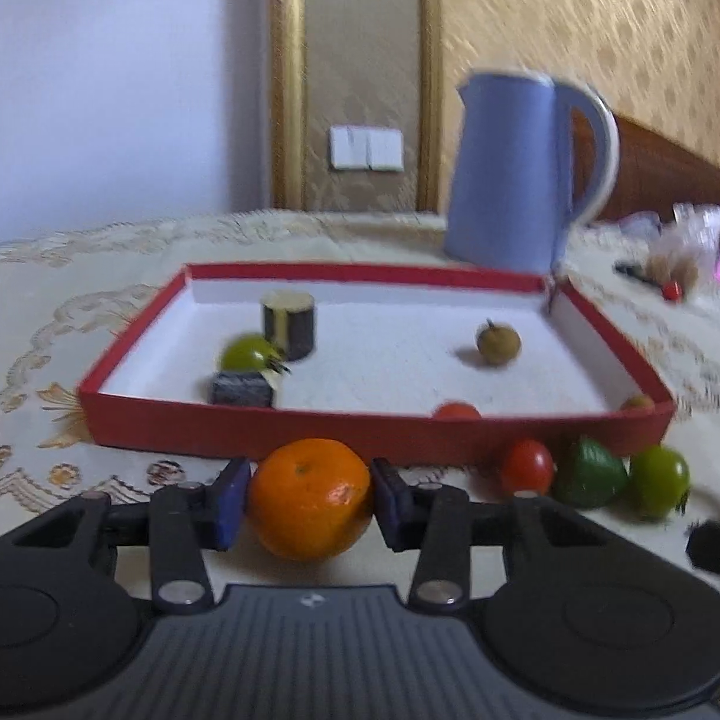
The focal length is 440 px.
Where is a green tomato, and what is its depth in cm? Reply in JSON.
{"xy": [660, 477], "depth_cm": 14.6}
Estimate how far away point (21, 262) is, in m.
0.488
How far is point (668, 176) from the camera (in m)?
1.192
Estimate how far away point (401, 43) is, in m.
0.785
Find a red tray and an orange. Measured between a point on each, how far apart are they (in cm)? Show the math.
Red tray: pixel (575, 370), depth ≈ 26.5 cm
Orange: pixel (309, 493), depth ≈ 12.3 cm
Gap across the image ≈ 18.5 cm
Depth gap = 26.5 − 12.3 = 14.2 cm
Straight-line distance = √(gap across the image² + depth gap²) = √(18.5² + 14.2²) = 23.3 cm
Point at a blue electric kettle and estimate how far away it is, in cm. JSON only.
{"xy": [512, 210], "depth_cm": 41.2}
